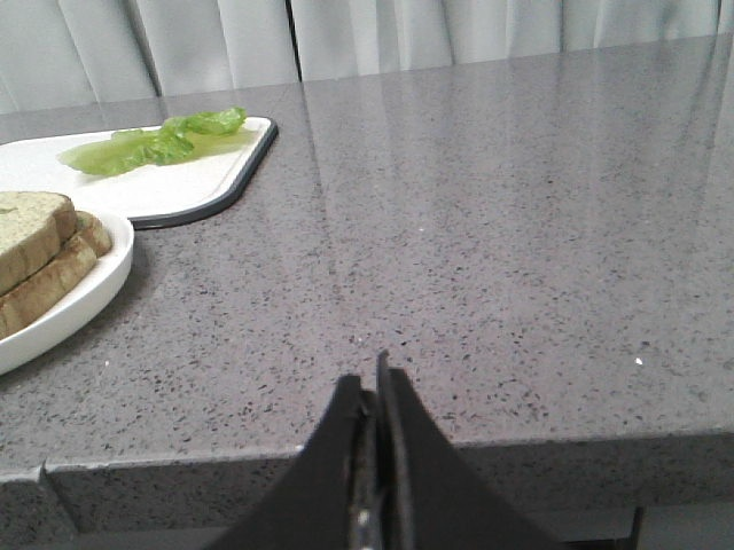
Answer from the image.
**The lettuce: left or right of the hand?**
left

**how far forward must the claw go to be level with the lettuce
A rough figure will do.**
about 40cm

